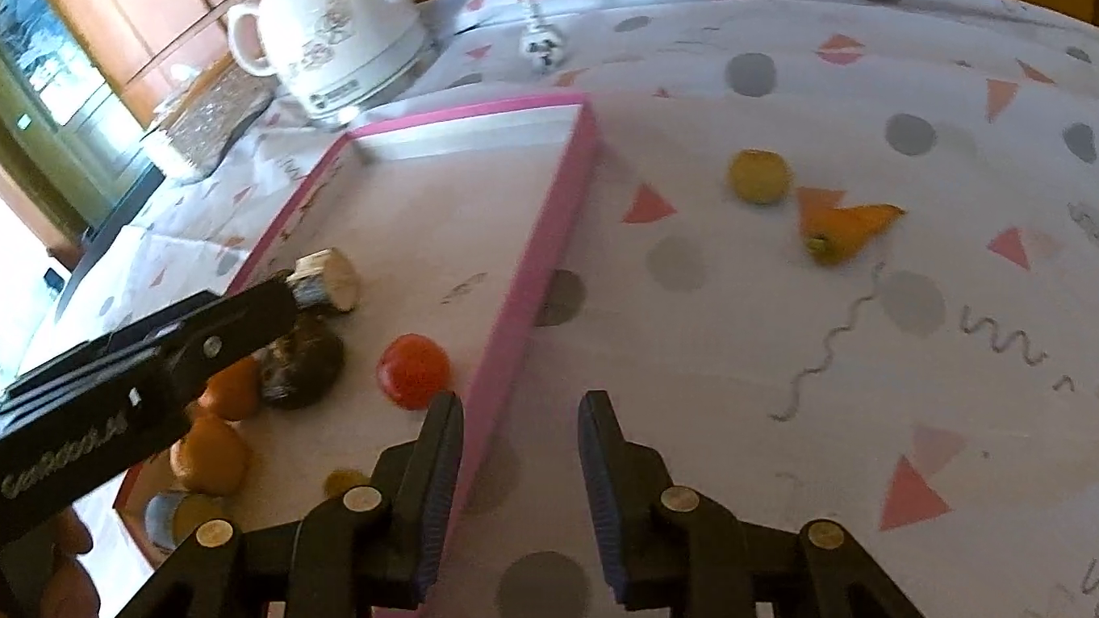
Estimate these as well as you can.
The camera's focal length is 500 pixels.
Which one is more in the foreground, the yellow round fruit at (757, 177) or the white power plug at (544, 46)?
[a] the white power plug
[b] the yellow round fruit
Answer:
[b]
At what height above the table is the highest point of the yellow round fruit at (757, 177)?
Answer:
1.7 centimeters.
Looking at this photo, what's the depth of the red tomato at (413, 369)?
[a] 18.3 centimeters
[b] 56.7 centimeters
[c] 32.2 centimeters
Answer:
[a]
